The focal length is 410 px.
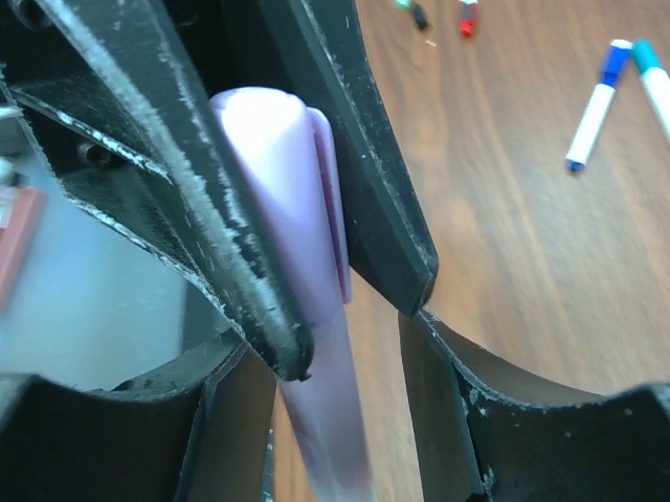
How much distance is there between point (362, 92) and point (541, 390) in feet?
0.186

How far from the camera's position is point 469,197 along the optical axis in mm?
346

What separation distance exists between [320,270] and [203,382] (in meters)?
0.030

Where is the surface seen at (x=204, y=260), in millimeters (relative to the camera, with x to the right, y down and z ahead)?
(-22, 1, 65)

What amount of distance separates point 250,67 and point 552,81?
1.127 ft

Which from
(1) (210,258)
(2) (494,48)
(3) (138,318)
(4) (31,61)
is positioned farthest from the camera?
(3) (138,318)

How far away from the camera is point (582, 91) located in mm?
331

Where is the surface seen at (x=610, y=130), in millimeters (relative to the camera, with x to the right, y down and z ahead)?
(205, -97, 311)

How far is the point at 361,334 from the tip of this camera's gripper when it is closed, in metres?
0.207

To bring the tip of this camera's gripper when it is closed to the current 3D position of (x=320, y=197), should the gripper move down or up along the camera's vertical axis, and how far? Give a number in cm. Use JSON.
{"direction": "up", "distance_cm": 2.8}

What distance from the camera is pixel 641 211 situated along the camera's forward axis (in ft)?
0.936

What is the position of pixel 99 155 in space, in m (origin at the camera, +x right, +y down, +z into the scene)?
(-0.057, -0.024, 0.095)

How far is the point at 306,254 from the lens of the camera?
7.0 centimetres

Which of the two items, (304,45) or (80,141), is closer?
(304,45)

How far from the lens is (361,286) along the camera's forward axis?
36.5cm

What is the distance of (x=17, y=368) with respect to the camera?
541 millimetres

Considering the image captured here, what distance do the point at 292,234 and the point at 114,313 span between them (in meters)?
0.507

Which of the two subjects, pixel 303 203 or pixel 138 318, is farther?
pixel 138 318

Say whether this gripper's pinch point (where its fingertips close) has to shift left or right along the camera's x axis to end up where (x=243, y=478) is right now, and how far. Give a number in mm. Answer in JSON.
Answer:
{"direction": "left", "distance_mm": 21}

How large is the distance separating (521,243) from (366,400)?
173 mm

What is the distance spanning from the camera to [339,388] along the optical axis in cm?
9.1

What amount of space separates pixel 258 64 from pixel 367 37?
435 millimetres

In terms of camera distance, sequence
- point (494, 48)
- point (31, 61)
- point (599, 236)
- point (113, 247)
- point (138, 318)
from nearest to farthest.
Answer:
point (31, 61) → point (599, 236) → point (494, 48) → point (138, 318) → point (113, 247)

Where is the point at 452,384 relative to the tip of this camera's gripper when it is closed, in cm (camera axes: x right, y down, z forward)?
(2.2, 0.6, -7.3)

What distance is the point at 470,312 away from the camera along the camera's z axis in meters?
0.316

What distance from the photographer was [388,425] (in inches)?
12.46

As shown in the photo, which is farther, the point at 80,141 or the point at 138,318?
the point at 138,318
